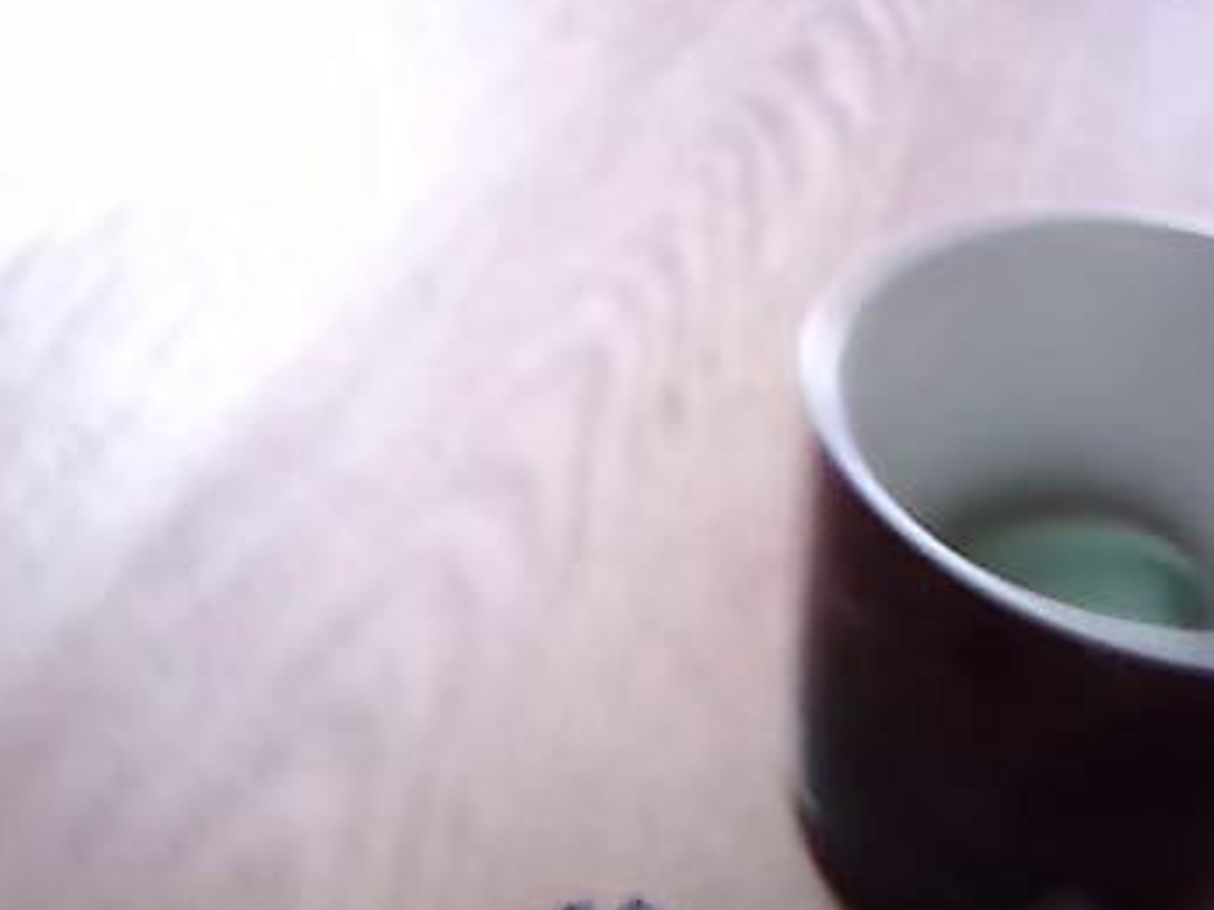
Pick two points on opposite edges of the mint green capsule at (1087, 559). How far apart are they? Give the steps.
Real span ≈ 3.4 cm
Endpoints: (974, 527), (1206, 593)
Apparent span = sqrt((1206 - 974)^2 + (593 - 527)^2) = 241 px
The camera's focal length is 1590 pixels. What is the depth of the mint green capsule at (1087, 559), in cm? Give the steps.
Distance from the camera = focal length * real span / apparent span = 1590 * 3.4 / 241 = 22.4 cm
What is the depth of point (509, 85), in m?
0.39
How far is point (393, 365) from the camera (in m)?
0.32
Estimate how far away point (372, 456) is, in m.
0.30
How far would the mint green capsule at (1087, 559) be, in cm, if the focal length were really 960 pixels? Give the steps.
Distance from the camera = focal length * real span / apparent span = 960 * 3.4 / 241 = 13.5 cm
